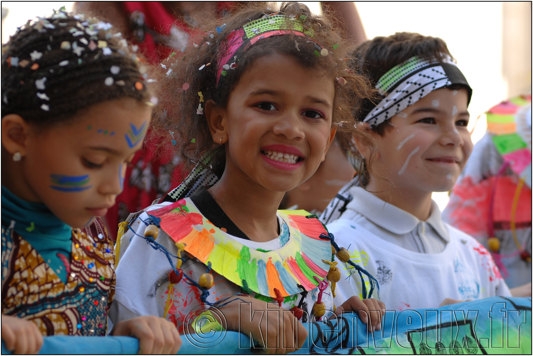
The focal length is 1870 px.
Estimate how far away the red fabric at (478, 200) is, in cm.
260.3
